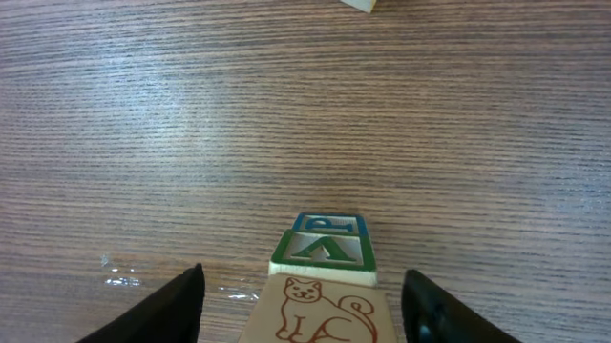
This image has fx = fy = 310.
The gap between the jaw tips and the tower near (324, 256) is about 1.1 centimeters.
